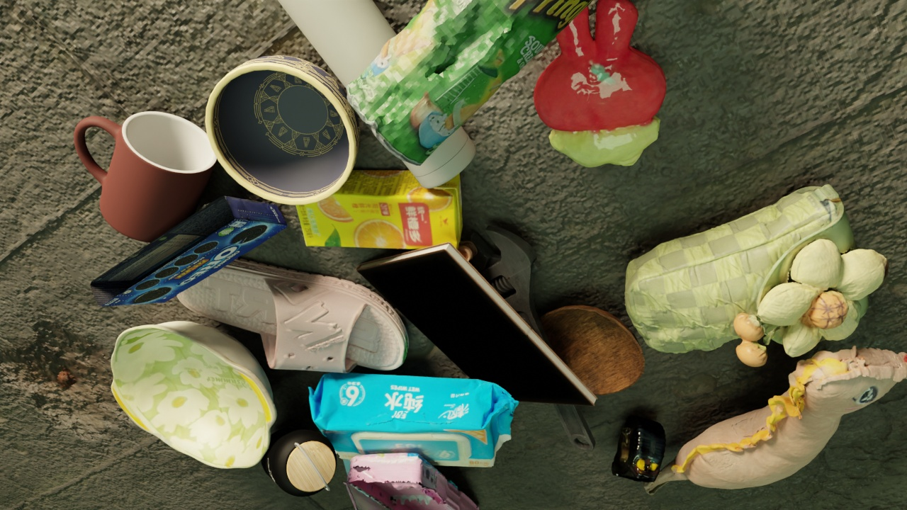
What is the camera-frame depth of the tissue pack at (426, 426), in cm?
67.3
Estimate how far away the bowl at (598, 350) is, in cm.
60.7
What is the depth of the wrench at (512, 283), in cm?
61.0
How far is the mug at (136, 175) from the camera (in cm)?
53.6
